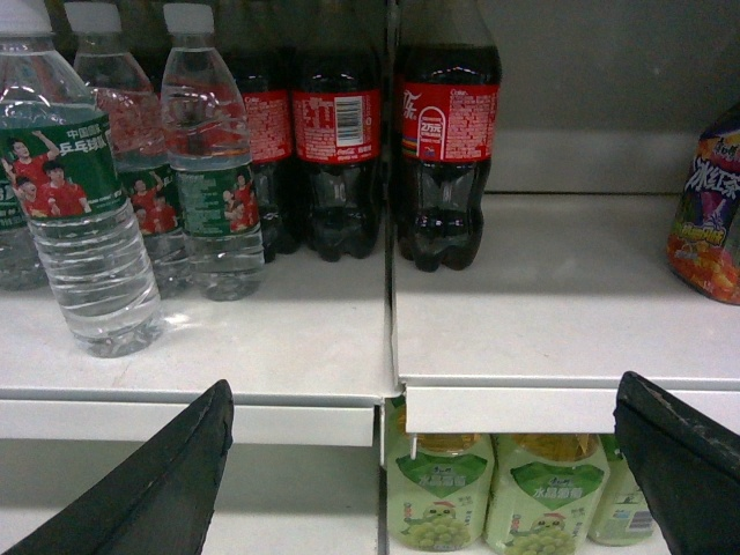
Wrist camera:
Operator: How much is the distance from pixel (338,22) to the purple packet located at (707,220) (cm)? Use a full sentence.
Robot: Going straight from pixel (338,22) to the purple packet located at (707,220) covers 35.1 cm.
Operator: What's the depth to pixel (338,22) (cm)? Use a full sentence.
Robot: Relative to the camera, pixel (338,22) sits at a depth of 39.8 cm.
Operator: which one is more distant the purple packet located at (707,220) or pixel (147,424)
Use a full sentence.
Robot: From the camera's viewpoint, the farther of the purple packet located at (707,220) and pixel (147,424) is the purple packet located at (707,220).
Operator: If I'm looking through this camera, how far away is pixel (57,167) (cm)? Use a full sentence.
Robot: Judging by eye, pixel (57,167) is 26.0 cm from the camera.
